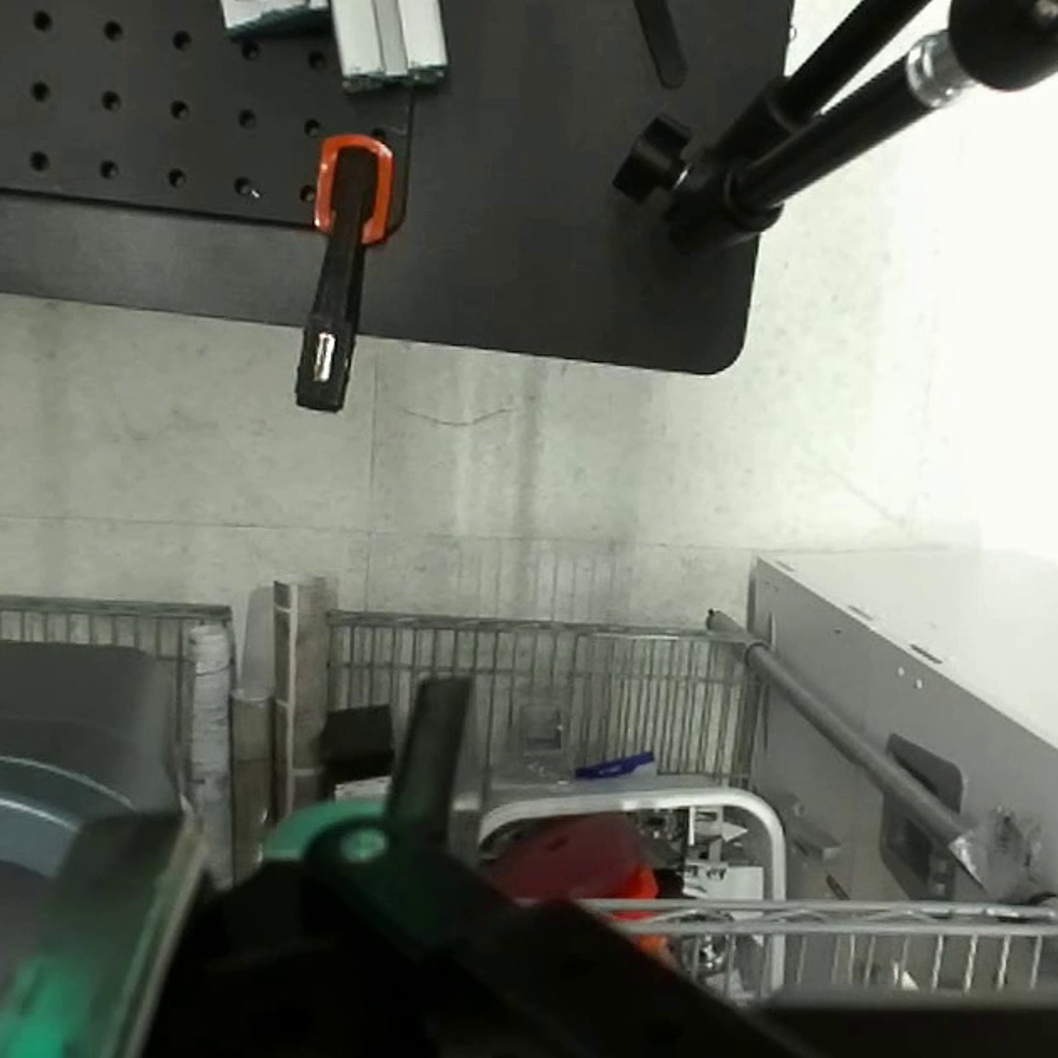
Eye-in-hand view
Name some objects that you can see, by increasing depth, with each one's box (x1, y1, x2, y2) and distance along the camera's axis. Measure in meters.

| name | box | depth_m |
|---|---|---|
| orange black clamp | [296, 134, 393, 413] | 0.487 |
| metal wire basket | [329, 611, 761, 786] | 1.339 |

